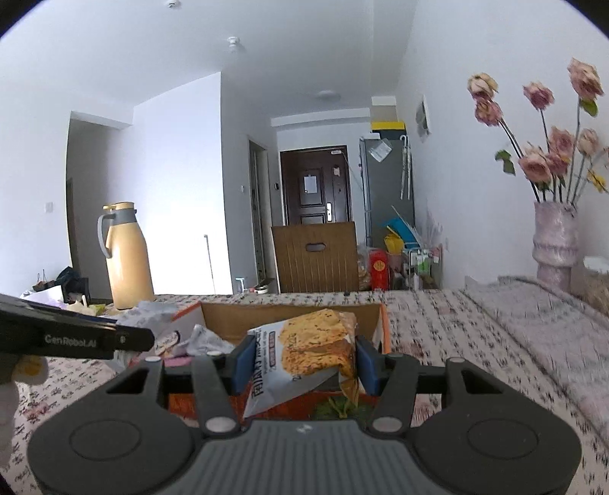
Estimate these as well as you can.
Ranking the cracker packet seen at column 308, row 354 and the surface at column 260, row 115 by distance from the camera, which comes out farther?
Answer: the surface at column 260, row 115
Report the point-to-point distance between the cracker packet seen at column 308, row 354 and the surface at column 537, row 338. I need it in cm.
Answer: around 43.4 cm
How far from the surface at column 257, row 41 is the surface at column 462, row 243 in cm?
Answer: around 247.8 cm
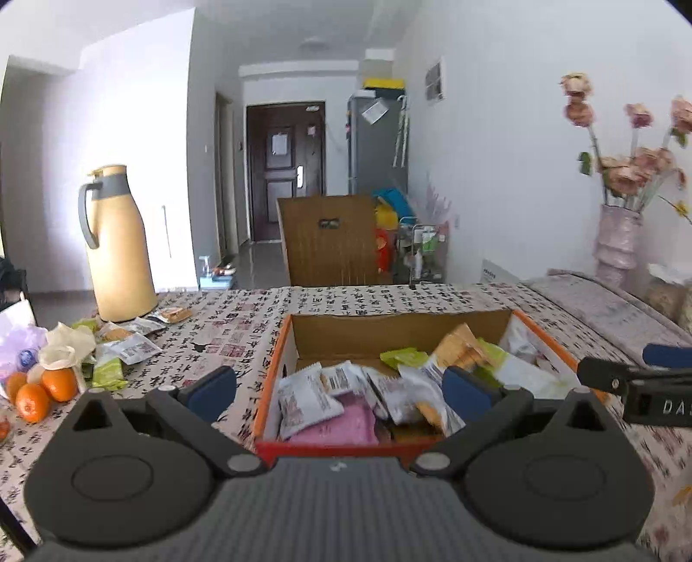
Ranking the white packet seen at column 302, row 397 and the tan thermos jug seen at column 116, row 246 by distance from the camera, which comes out farther?
Answer: the tan thermos jug
Report the point-to-point distance between the tan thermos jug seen at column 116, row 246 and the orange-edged cardboard box seen at column 273, row 363. I need it in cm.
Answer: around 43.7 cm
How far from the surface at column 541, row 250 is the white packet seen at column 302, row 397 in cm?
Answer: around 119.4 cm
